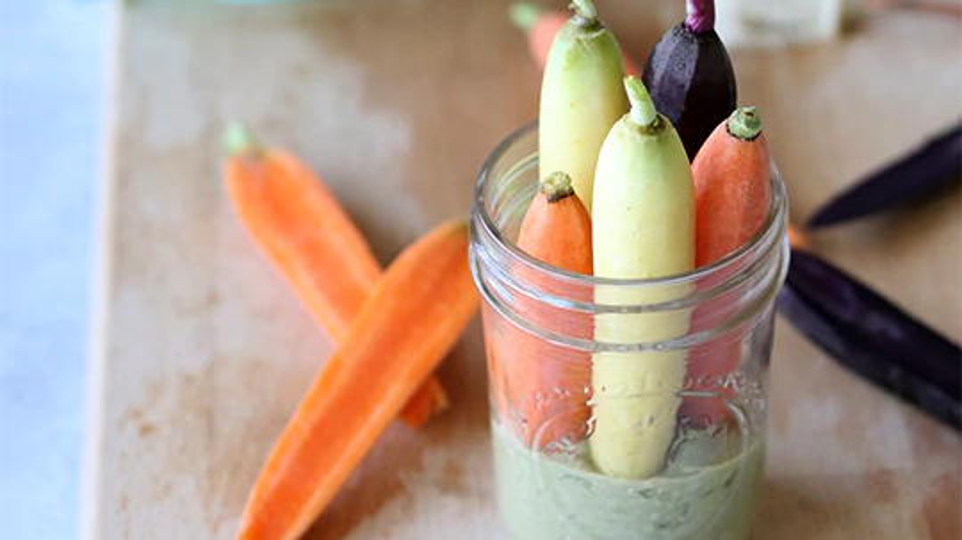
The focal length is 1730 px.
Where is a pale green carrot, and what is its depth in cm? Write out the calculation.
Location: (640, 252)
Edge pixels: (633, 476), (644, 88)
Apparent size = √((644 − 633)² + (476 − 88)²) = 388 px
True size ≈ 8.7 cm
Distance from the camera = focal length × true size / apparent size = 1730 × 8.7 / 388 = 38.8 cm
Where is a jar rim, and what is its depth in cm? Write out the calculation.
Location: (556, 273)
Edge pixels: (474, 212), (777, 241)
Apparent size = √((777 − 474)² + (241 − 212)²) = 304 px
True size ≈ 7.0 cm
Distance from the camera = focal length × true size / apparent size = 1730 × 7.0 / 304 = 39.8 cm
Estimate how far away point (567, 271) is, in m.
0.391
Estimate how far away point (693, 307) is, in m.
0.395
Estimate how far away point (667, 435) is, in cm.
41.8
